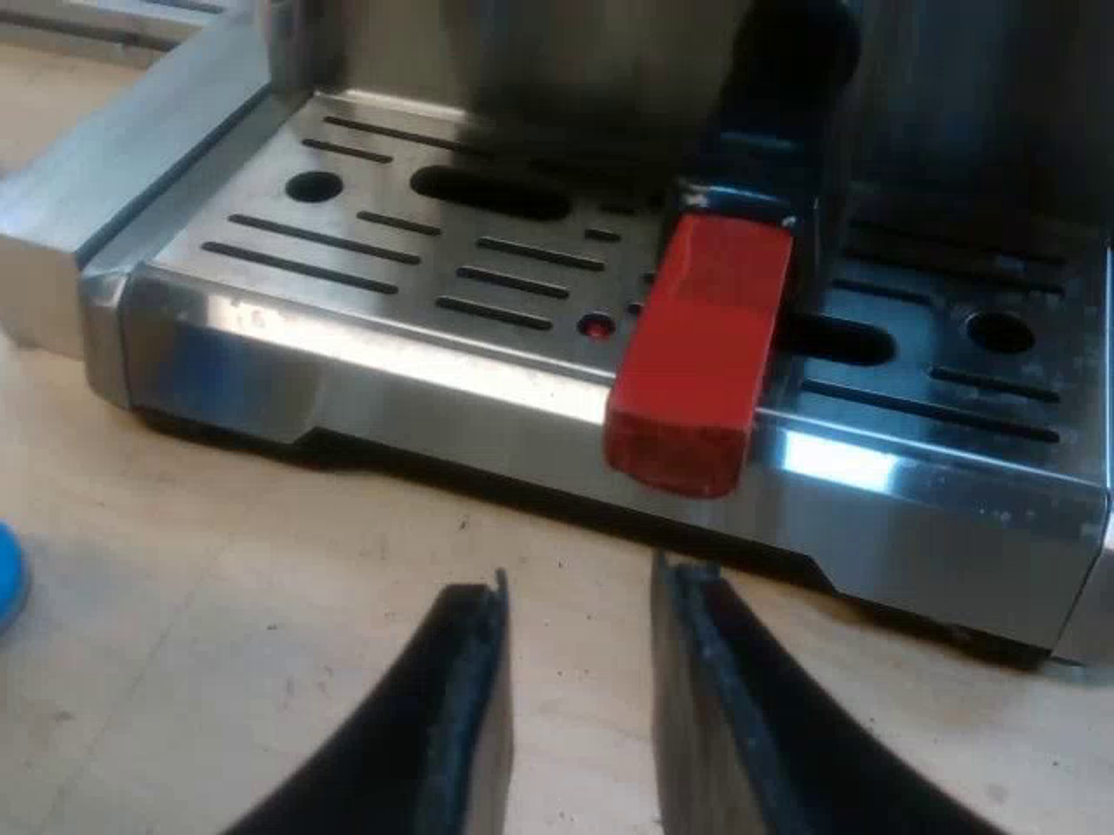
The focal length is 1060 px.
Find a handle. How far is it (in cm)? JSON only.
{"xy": [686, 390], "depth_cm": 15.3}
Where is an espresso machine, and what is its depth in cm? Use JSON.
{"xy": [740, 270], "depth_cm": 17.1}
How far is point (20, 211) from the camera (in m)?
0.357
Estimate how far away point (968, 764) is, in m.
0.276
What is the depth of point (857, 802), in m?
0.070
